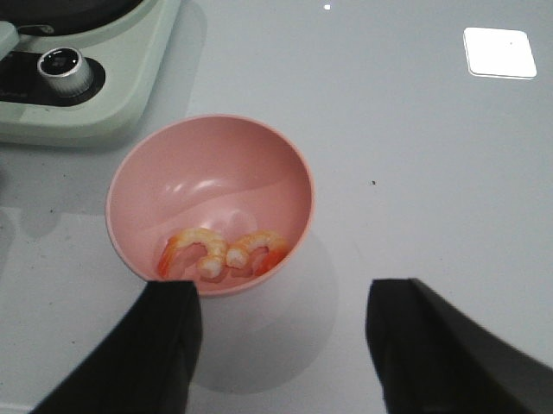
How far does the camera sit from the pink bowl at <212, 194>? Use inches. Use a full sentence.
The pink bowl at <212, 194> sits 13.1 in from the camera.
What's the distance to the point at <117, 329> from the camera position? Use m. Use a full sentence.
The distance between the lens and the point at <117, 329> is 0.089 m.
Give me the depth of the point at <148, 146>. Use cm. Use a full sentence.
The z-distance from the camera to the point at <148, 146> is 29.7 cm.
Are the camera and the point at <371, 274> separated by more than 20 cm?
yes
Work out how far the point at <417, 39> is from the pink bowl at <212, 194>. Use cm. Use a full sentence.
The segment joining the point at <417, 39> and the pink bowl at <212, 194> has a length of 27.3 cm.
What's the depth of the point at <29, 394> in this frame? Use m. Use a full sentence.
The distance between the lens and the point at <29, 394> is 0.265 m.
